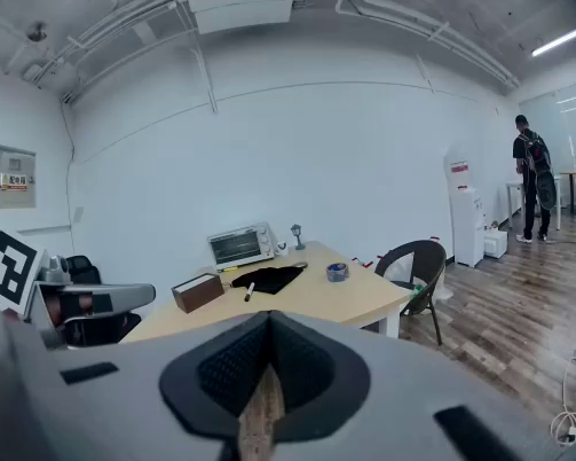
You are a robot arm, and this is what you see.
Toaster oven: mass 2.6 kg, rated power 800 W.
How far do you reckon the spot at (323, 241) is from the tape @ (336, 272)? Roughly is fine. -> Approx. 0.8 m.
is the camera less than 1 m away from the tape @ (336, 272)
Answer yes or no. -> Yes.
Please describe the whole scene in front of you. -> Your gripper is at the bottom of the view, facing a light wood table that holds a toaster oven, a brown box, a black cloth, a marker-like item and a roll of tape. A dark round-backed chair stands beside the table, with a white water dispenser-like unit further back. On the right, a person in dark clothes with a bag on their back stands near another table.
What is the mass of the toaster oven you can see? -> 2.6 kg
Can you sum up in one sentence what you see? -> A wooden-topped table with a toaster oven, a box, a dark cloth and a roll of tape stands in a white-walled room, with a person standing in the background.
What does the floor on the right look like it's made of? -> It looks like wooden planks, or a wood-effect covering.
